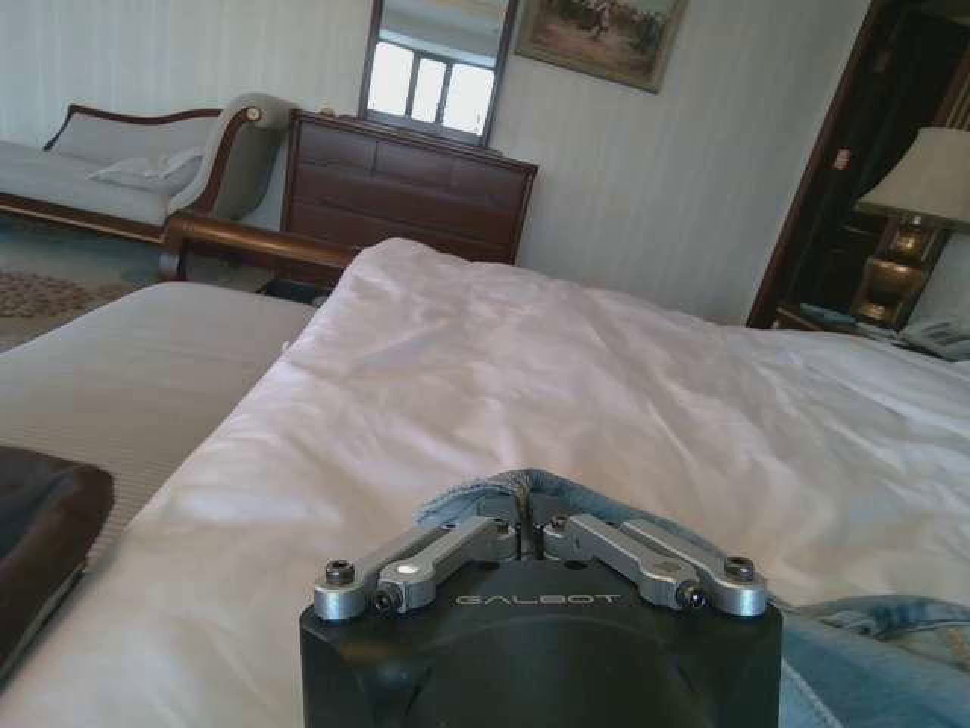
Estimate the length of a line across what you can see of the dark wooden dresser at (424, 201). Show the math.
Actual span: about 113.1 cm
Endpoints: (289, 170), (522, 224)
Span in pixels = sqrt((522 - 289)^2 + (224 - 170)^2) = 239 px
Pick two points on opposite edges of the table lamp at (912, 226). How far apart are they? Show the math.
Actual span: about 63.5 cm
Endpoints: (910, 309), (915, 139)
Span in pixels = sqrt((915 - 910)^2 + (309 - 139)^2) = 170 px
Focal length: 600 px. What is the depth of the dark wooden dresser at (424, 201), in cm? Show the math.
Distance from the camera = focal length * actual span / span in pixels = 600 * 113.1 / 239 = 283.9 cm
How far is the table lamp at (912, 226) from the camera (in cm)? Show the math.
Distance from the camera = focal length * actual span / span in pixels = 600 * 63.5 / 170 = 224.1 cm
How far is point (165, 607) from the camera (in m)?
0.296
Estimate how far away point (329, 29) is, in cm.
298.9
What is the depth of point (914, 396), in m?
1.142
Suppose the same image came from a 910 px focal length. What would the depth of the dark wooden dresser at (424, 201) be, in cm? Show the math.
Distance from the camera = focal length * actual span / span in pixels = 910 * 113.1 / 239 = 430.6 cm
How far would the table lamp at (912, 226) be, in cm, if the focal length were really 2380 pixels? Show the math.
Distance from the camera = focal length * actual span / span in pixels = 2380 * 63.5 / 170 = 889.0 cm
